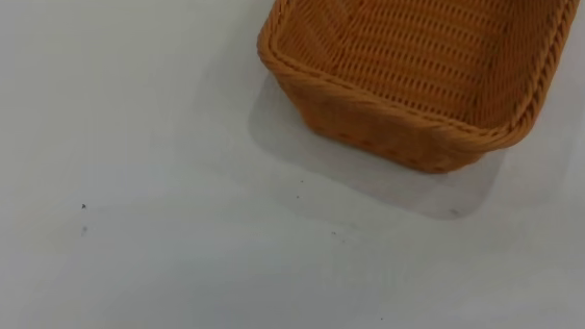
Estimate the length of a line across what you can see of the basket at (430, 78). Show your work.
Actual span ≈ 18.3 cm
Edges: (277, 80), (551, 80)
Span in the image = 551 − 277 = 274 px
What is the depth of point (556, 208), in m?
0.49
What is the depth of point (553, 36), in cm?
43.8
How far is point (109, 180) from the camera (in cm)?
49.9
